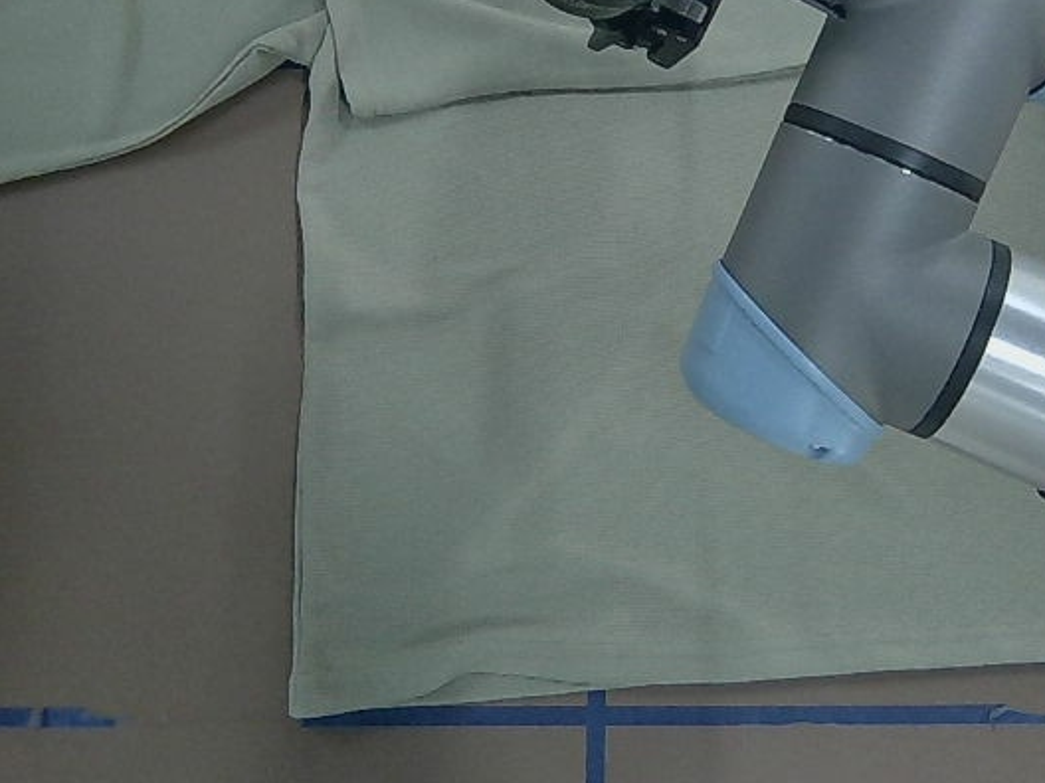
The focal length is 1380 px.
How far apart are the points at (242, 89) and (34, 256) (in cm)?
16.2
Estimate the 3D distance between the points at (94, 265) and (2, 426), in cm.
10.7
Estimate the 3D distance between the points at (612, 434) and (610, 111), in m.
0.208
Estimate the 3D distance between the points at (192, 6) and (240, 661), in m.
0.416
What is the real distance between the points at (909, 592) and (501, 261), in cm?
30.9
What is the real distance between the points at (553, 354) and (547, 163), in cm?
12.5
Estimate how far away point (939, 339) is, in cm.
45.8
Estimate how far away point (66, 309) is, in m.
0.835
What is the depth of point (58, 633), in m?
0.767
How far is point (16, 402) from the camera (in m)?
0.818
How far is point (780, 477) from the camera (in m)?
0.803
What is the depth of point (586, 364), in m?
0.824
